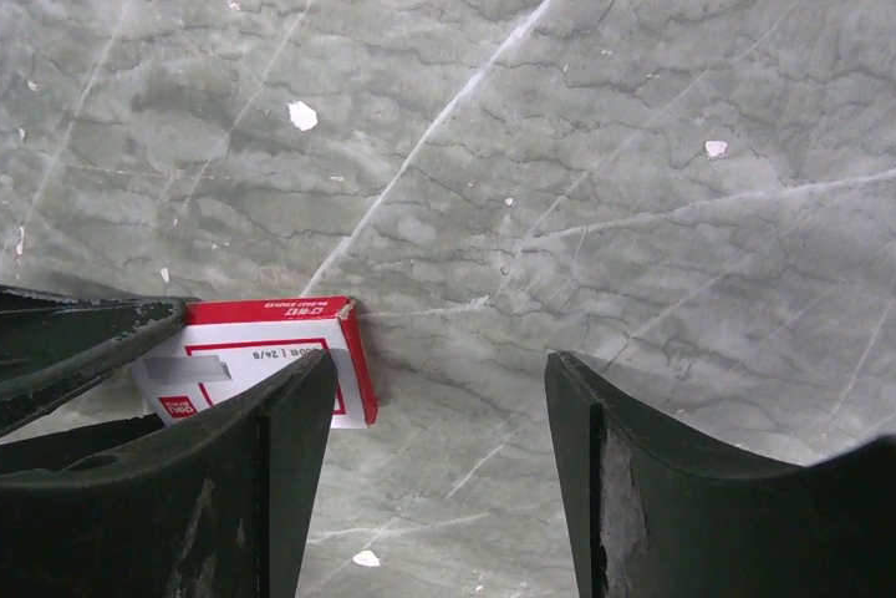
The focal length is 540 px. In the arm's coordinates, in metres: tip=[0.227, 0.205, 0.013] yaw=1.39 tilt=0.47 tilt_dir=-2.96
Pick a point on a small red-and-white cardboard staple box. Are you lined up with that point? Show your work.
Small red-and-white cardboard staple box: pixel (243, 339)
Going straight down, the gripper lands at: (445, 349)
Error right in the picture ≈ -0.056 m
Error up in the picture ≈ 0.005 m
Picture right, in the arm's axes = (cos(yaw), sin(yaw)) = (cos(1.39), sin(1.39)) = (0.180, 0.984)
Picture up, in the arm's axes = (-sin(yaw), cos(yaw)) = (-0.984, 0.180)
Move = error right · picture right + error up · picture up = -0.056 · (0.180, 0.984) + 0.005 · (-0.984, 0.180) = (-0.015, -0.054) m
Goal = tip + move = (0.227, 0.205) + (-0.015, -0.054) = (0.212, 0.151) m
Distance to move = √((-0.015)² + (-0.054)²) = 0.056 m
Lined up (within 0.02 m)? 0.056 ≥ 0.02, so no
